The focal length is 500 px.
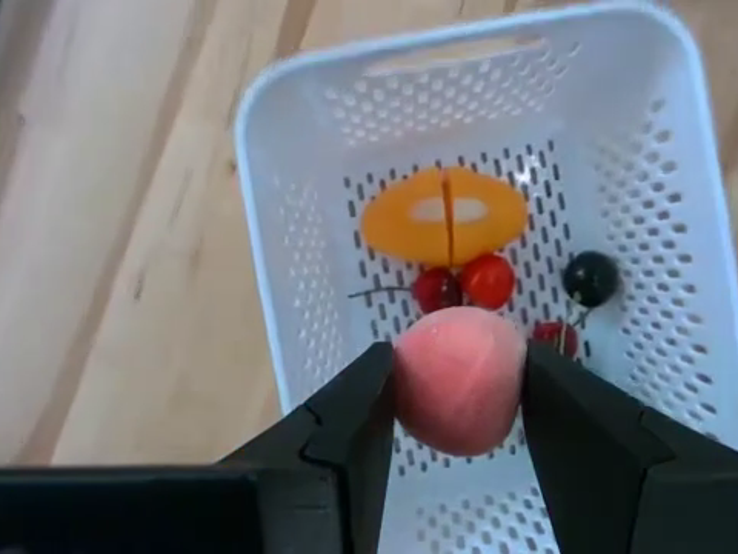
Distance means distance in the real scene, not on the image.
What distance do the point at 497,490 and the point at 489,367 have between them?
0.169m

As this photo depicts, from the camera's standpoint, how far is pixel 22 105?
251 millimetres

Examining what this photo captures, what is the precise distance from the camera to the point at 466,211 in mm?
203

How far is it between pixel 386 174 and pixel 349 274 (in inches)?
1.98

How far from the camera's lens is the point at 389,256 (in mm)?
226

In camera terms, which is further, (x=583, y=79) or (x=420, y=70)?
(x=583, y=79)

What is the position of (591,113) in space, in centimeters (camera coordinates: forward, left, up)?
(20.8, -9.7, 7.1)

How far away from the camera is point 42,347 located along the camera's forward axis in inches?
9.99

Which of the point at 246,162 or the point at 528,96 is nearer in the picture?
the point at 246,162

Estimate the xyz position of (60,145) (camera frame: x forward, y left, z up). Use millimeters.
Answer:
(250, 145, 62)

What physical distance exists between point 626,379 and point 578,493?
0.174 meters

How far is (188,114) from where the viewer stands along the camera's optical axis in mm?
245

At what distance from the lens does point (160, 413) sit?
0.250 metres

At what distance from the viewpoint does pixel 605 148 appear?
207mm

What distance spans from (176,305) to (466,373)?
0.629 ft

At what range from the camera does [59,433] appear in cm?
25.4

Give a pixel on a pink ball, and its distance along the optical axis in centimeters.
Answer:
[458, 379], 9.1 centimeters

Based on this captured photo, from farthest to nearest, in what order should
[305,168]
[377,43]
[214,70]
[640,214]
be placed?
[214,70], [305,168], [640,214], [377,43]
